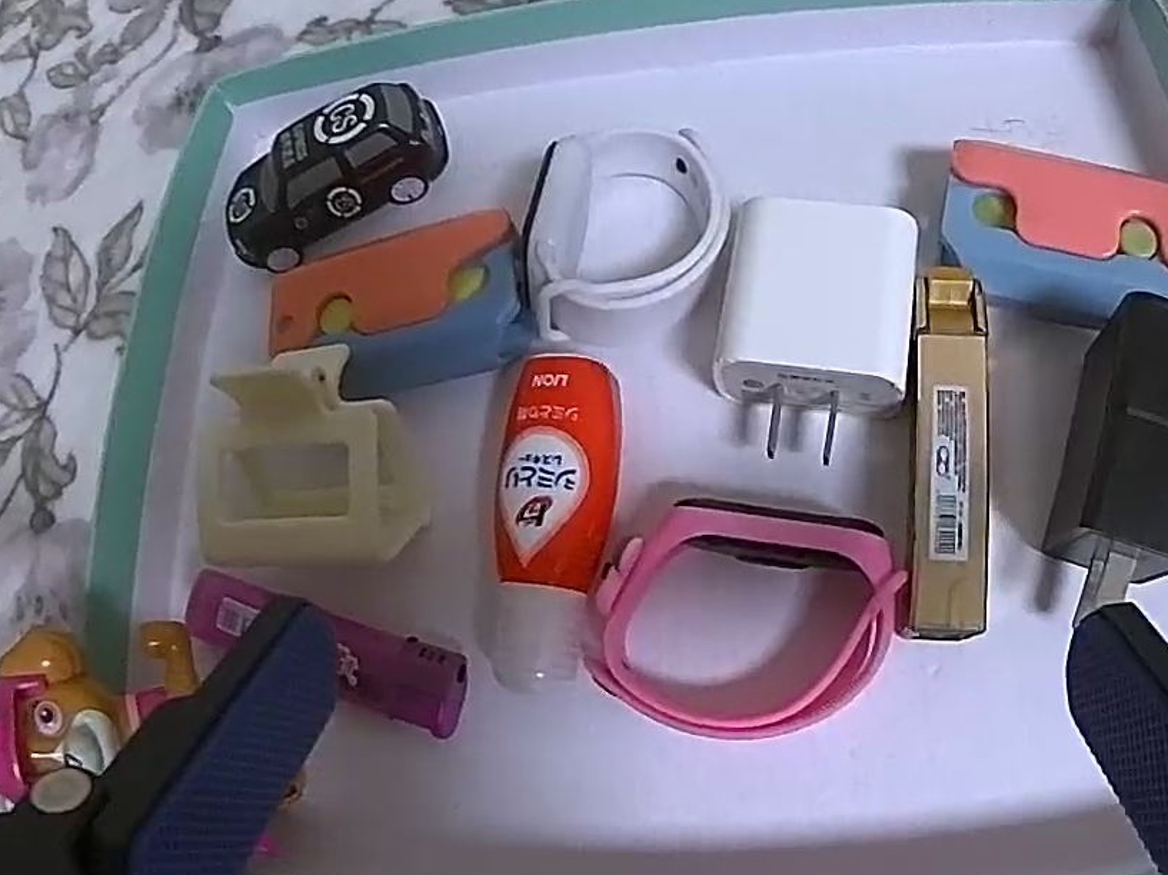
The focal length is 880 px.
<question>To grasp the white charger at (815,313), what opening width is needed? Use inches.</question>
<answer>1.7 in or so.</answer>
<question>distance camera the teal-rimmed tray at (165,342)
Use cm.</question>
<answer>Somewhere near 22.5 cm.</answer>
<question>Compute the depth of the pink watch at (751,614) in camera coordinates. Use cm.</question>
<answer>Looks like 19.1 cm.</answer>
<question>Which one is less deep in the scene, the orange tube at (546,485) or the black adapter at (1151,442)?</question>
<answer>The black adapter is in front.</answer>
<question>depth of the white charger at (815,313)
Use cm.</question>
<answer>18.9 cm, roughly.</answer>
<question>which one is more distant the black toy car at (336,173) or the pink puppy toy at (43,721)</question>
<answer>I'd go with the black toy car.</answer>
